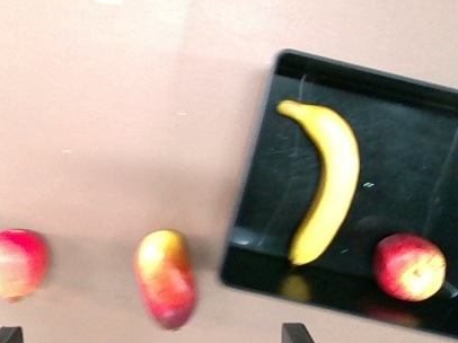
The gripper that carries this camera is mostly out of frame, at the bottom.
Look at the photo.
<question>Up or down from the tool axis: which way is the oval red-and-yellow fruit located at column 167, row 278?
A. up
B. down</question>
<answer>B</answer>
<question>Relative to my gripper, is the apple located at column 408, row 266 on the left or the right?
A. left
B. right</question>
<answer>B</answer>
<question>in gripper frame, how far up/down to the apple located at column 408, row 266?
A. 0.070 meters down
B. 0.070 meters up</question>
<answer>A</answer>
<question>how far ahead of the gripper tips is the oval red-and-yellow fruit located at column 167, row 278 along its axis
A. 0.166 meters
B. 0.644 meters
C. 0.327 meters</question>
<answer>C</answer>
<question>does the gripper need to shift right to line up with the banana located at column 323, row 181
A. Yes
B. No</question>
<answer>A</answer>
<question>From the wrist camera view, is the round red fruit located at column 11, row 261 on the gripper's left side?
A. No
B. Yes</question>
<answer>B</answer>
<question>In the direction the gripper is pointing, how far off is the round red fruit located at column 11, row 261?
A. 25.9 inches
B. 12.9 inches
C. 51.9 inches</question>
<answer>B</answer>
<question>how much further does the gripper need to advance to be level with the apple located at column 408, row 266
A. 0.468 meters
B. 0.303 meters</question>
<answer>B</answer>
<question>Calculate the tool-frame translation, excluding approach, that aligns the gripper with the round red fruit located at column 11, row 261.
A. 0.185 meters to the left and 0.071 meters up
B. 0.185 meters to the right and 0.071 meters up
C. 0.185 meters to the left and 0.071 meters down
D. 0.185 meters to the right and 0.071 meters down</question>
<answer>C</answer>
